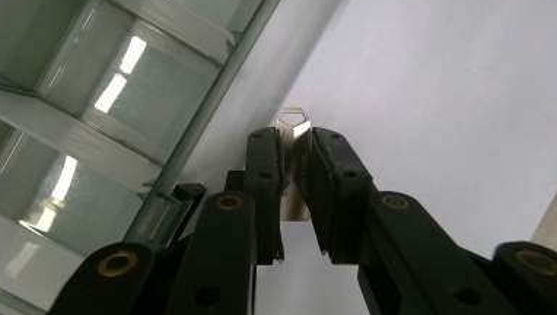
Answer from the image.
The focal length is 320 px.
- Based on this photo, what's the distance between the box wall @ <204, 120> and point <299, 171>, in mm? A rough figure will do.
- about 32 mm
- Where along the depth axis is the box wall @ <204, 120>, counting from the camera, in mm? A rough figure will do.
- about 93 mm
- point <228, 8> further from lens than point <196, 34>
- yes
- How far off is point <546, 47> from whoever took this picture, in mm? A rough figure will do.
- about 141 mm
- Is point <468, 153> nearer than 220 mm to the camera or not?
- yes
